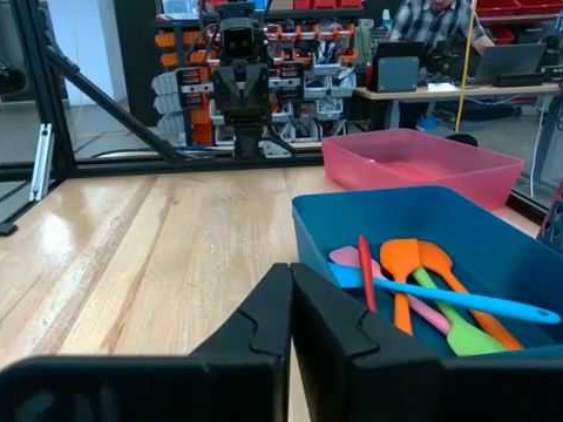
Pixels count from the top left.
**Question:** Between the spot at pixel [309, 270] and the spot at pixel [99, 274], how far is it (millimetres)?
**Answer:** 376

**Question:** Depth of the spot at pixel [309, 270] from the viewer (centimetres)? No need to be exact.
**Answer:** 10

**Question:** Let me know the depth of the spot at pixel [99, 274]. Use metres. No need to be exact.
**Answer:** 0.41

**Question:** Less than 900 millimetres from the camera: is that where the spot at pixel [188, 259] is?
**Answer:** Yes.

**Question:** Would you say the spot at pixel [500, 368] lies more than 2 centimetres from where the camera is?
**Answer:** Yes.

